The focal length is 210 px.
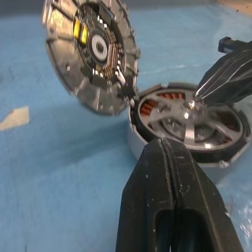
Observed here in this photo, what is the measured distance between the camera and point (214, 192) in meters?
0.066

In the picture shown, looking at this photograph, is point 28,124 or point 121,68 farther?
point 28,124

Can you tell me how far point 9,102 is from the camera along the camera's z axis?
0.205 meters

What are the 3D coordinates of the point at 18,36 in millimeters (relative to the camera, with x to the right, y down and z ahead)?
(-161, -134, 317)

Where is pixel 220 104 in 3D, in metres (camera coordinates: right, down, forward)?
(0.064, -0.014, 0.136)

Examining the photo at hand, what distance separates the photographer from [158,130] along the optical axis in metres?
0.149

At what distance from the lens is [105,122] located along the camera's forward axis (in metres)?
0.193

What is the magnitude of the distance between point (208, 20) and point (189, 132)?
1.411 feet

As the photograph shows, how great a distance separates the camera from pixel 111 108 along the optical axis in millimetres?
140

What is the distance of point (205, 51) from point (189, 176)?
317mm

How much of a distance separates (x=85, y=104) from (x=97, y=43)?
4.6 centimetres

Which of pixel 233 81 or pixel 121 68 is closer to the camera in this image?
pixel 233 81

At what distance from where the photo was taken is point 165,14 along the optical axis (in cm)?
47.1

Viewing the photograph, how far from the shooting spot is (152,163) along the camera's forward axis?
72mm

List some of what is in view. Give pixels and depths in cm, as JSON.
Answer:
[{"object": "spoked rotor", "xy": [189, 122], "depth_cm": 15.6}]

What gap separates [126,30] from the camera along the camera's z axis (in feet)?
0.534

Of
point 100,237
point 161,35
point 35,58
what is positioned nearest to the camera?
point 100,237

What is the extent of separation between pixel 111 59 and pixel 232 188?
13.0 cm
